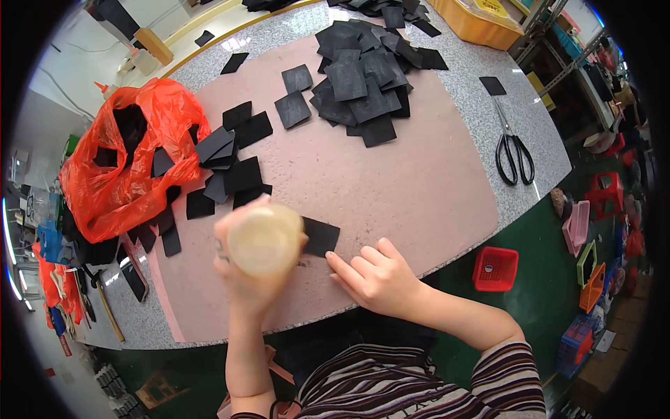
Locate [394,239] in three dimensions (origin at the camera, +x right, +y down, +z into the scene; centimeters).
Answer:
(9.1, 3.9, 30.9)

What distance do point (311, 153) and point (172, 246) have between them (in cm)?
31.4

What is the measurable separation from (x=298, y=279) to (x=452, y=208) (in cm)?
26.7

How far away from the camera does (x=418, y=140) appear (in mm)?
318

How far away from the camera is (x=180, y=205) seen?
12.94 inches

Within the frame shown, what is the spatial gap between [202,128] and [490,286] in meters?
1.333

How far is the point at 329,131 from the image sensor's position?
0.327 meters

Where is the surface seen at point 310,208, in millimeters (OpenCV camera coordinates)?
(-33, -6, 318)

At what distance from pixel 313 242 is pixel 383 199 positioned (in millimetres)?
121

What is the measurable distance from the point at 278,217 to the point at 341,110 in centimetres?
21.7

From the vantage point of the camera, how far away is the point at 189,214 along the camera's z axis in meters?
0.325

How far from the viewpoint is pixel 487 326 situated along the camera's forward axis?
0.719ft

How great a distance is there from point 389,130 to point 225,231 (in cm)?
26.6

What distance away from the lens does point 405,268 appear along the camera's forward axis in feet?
0.866

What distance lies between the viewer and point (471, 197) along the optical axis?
0.308 metres

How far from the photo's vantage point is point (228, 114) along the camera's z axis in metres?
0.342

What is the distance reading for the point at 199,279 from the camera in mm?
317

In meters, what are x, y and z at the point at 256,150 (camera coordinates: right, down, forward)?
(-0.128, -0.104, 0.331)
